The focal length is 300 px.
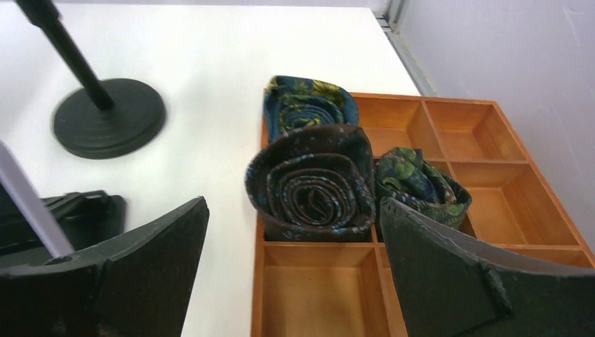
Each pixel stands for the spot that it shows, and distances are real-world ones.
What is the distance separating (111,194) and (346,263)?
0.224 m

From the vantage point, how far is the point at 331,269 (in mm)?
254

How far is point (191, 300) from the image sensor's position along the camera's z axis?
0.234m

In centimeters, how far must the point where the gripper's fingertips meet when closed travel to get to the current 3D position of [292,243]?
7.5

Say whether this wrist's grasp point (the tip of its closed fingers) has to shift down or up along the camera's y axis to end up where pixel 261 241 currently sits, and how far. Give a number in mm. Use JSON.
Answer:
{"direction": "down", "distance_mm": 35}

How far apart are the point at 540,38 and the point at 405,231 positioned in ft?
1.027

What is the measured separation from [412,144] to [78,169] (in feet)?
1.150

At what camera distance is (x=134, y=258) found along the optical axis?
3.25 inches

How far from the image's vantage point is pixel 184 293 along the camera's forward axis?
0.119 m

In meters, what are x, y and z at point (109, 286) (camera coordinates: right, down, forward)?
(-0.045, 0.028, 0.072)

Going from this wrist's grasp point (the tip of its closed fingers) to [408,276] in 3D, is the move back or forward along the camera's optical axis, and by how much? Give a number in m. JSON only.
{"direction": "back", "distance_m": 0.037}

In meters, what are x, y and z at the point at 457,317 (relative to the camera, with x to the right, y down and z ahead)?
(0.042, 0.039, 0.079)

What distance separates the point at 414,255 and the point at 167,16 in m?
0.518

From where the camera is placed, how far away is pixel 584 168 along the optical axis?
0.883 feet

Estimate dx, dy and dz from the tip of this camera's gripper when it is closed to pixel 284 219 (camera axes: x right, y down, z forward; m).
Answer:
(-0.007, 0.023, 0.090)

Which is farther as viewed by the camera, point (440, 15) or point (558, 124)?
point (440, 15)

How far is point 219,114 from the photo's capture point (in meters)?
0.356

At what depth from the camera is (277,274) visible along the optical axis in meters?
0.248

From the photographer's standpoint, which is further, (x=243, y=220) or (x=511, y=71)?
(x=511, y=71)

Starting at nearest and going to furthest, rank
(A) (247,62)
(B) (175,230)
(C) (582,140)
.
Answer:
(B) (175,230) < (C) (582,140) < (A) (247,62)

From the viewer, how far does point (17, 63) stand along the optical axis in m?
0.380

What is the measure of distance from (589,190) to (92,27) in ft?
2.061

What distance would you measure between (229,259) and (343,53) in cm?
34.4

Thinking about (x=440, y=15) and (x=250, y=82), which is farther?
(x=440, y=15)

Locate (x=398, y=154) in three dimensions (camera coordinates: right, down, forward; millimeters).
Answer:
(86, -12, 253)

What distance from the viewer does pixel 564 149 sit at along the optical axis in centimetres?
28.5

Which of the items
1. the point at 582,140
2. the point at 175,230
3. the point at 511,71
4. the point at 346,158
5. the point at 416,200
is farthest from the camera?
the point at 511,71
